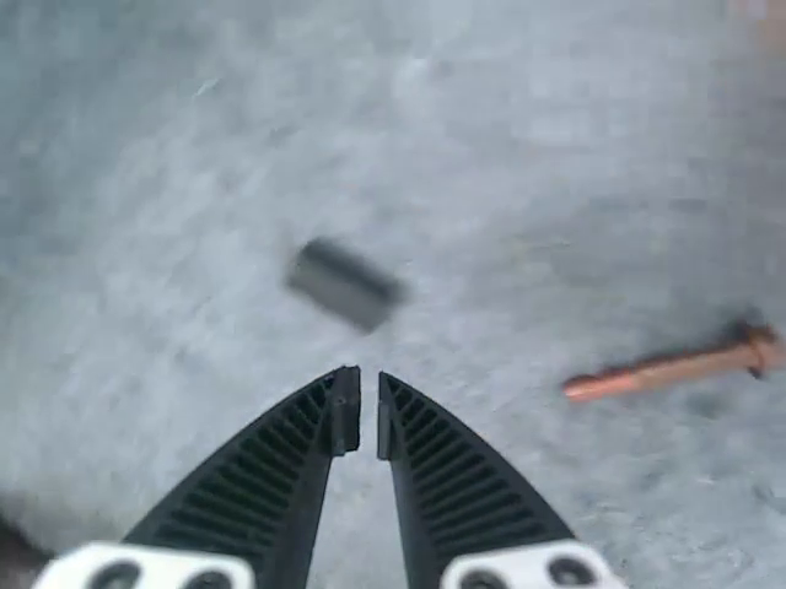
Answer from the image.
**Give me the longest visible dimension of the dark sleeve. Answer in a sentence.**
At full length, the dark sleeve measures close to 0.040 metres.

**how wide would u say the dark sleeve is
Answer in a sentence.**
The dark sleeve is roughly 0.024 metres across.

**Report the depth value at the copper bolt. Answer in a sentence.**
From the look of it, the copper bolt is 0.205 metres from the camera.

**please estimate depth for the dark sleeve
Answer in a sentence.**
The distance from the camera to the dark sleeve is 0.191 metres.

